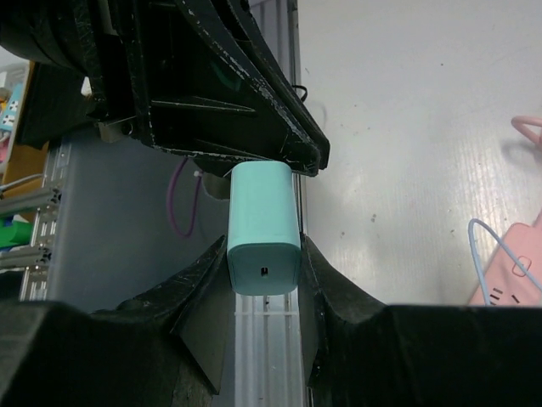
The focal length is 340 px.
Input: How far from the camera would you say the spot at pixel (31, 23) is, in cm?
Output: 16.8
Input: depth from camera for the spot at pixel (85, 87)
Give it in cm.
Output: 66.7
Input: How far off is the spot at pixel (31, 23) from the spot at pixel (62, 291), in cm?
Output: 56.8
Input: When you look at this picture and think about how far things are from the camera, which would you say is nearer, the spot at pixel (466, 247) or the spot at pixel (62, 291)?
Output: spot at pixel (466, 247)
Input: How far are the spot at pixel (235, 218) and the spot at pixel (85, 87) from each other, in cm?
Output: 69.0
Input: how far away is the spot at pixel (235, 218) from the camera in this shot
Give it in cm.
Output: 12.7
Input: Pick the nearer of the spot at pixel (87, 32) and the spot at pixel (386, 19).
Output: spot at pixel (87, 32)
